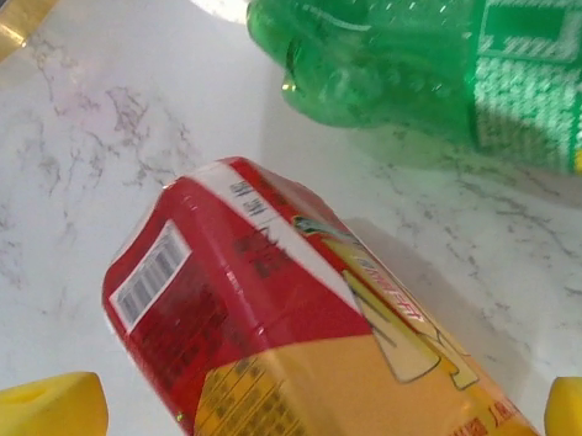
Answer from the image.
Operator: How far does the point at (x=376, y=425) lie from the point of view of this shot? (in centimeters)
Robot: 8cm
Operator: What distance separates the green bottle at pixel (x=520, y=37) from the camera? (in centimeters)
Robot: 9cm
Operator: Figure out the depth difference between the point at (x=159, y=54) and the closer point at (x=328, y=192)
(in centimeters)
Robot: 8cm
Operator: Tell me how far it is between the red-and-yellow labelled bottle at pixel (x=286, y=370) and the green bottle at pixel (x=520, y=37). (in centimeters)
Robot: 8cm
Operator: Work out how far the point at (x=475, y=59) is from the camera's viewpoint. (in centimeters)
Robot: 10cm
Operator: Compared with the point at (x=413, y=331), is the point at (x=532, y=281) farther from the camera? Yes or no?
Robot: Yes
